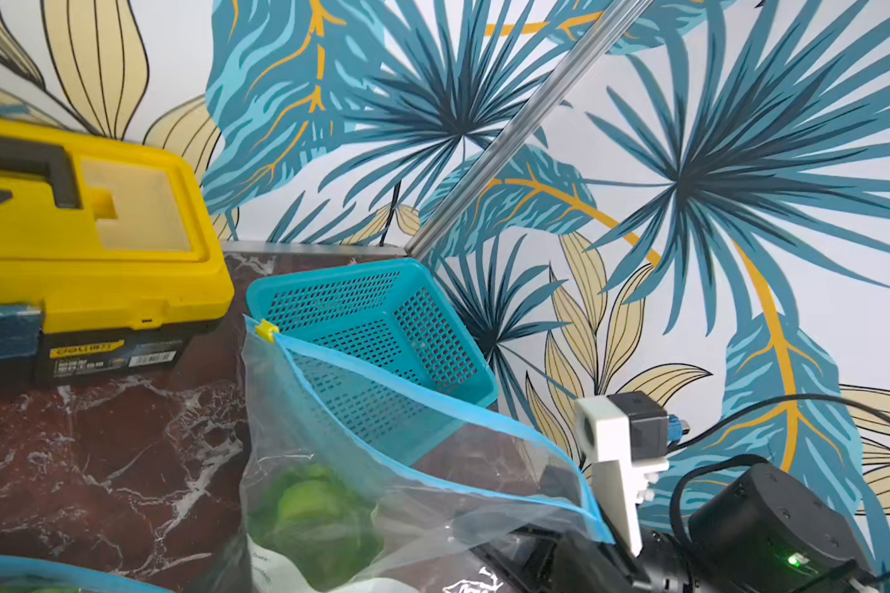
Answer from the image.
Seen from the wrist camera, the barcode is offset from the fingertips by 25.6 cm left.
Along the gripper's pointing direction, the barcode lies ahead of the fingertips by 31.9 cm.
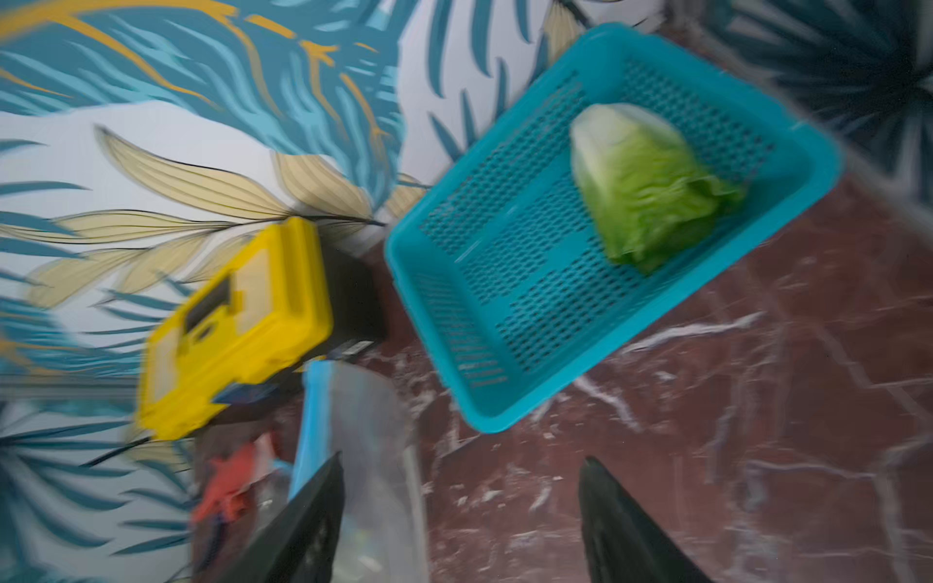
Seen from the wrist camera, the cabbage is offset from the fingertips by 17.2 cm right.
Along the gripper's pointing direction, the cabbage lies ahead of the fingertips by 22.8 cm.
